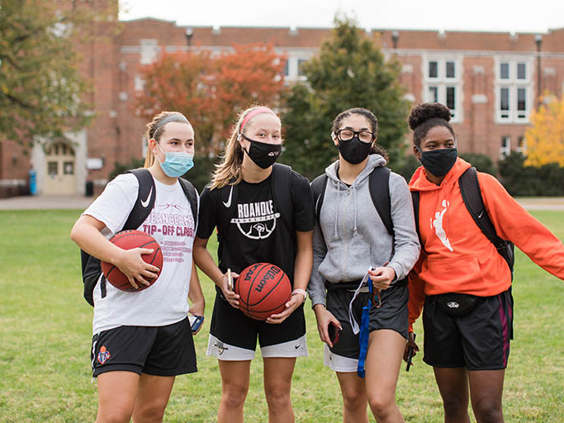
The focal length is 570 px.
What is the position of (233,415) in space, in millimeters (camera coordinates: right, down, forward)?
(-336, 1407, 3933)

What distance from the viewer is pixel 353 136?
397 cm

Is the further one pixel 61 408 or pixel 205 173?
pixel 205 173

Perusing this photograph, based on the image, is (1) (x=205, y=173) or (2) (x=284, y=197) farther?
(1) (x=205, y=173)

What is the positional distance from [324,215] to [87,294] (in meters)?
1.67

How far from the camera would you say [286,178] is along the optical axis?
4.01 metres

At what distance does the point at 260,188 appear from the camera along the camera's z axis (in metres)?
3.98

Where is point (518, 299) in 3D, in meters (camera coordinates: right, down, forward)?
(4.14, 1.54, 10.06)

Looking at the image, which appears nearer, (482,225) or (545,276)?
(482,225)

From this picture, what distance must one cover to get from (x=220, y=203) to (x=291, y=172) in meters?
0.57

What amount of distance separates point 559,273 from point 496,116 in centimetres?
4931

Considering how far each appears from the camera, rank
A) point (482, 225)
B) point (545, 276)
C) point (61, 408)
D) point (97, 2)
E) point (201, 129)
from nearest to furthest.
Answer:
point (482, 225) < point (61, 408) < point (545, 276) < point (201, 129) < point (97, 2)

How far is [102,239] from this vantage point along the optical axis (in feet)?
11.0

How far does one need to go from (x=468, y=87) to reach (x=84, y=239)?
4988 cm

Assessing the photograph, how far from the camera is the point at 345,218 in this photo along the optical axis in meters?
3.91

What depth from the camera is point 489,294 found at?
12.3 feet

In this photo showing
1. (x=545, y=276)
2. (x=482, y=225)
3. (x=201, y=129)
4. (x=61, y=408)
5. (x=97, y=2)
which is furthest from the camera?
(x=97, y=2)

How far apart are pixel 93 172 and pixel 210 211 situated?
4221cm

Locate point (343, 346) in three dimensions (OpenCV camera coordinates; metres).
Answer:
(0.41, 0.91, 3.88)

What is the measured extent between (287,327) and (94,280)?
52.7 inches

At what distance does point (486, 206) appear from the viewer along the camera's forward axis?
386 centimetres

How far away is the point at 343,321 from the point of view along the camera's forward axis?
389cm

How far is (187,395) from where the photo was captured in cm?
574
